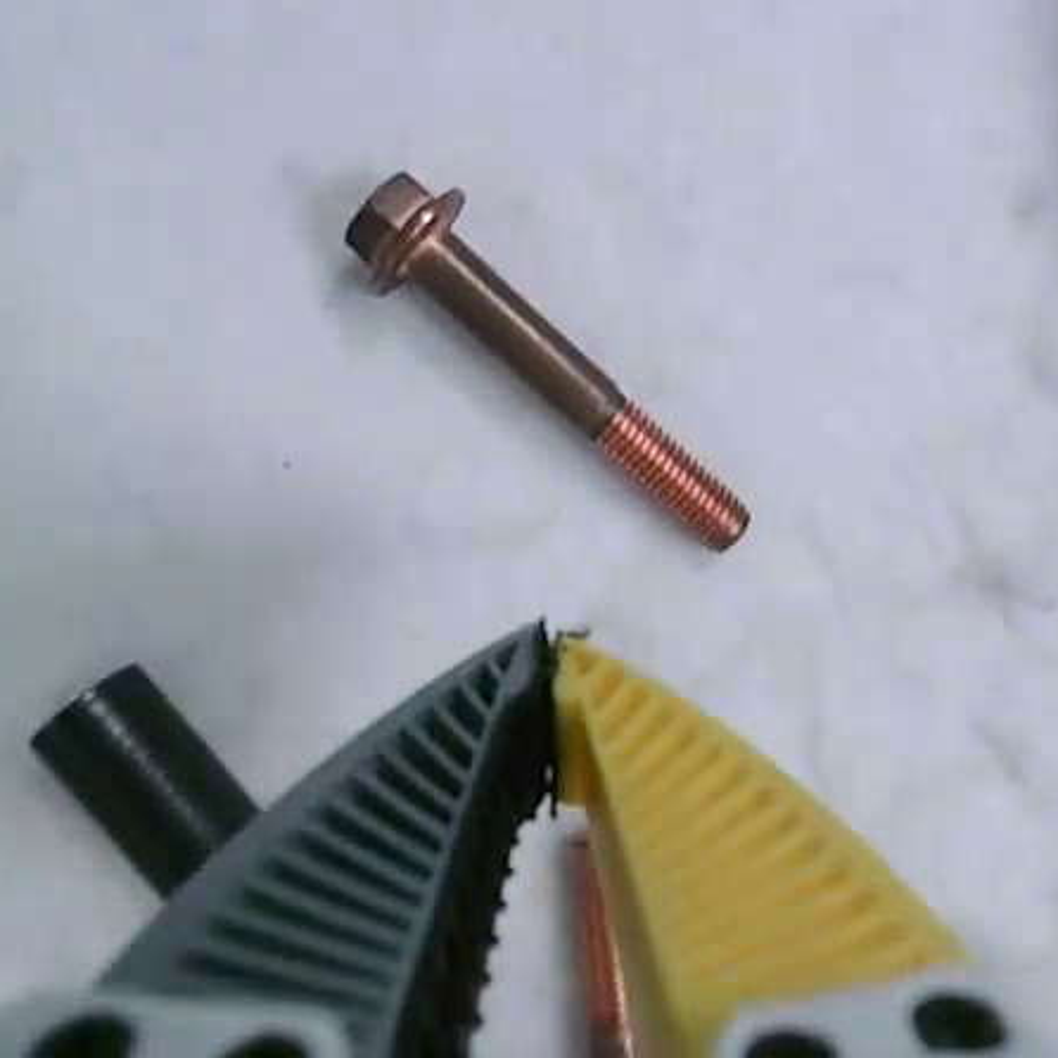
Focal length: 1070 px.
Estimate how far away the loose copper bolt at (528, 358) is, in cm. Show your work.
Physical span ~ 7.1 cm
Endpoints: (375, 189), (685, 532)
Apparent span = sqrt((685 - 375)**2 + (532 - 189)**2) = 462 px
Distance = focal length * physical span / apparent span = 1070 * 7.1 / 462 = 16.4 cm
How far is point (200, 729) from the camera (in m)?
0.17
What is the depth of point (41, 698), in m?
0.17
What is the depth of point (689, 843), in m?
0.10
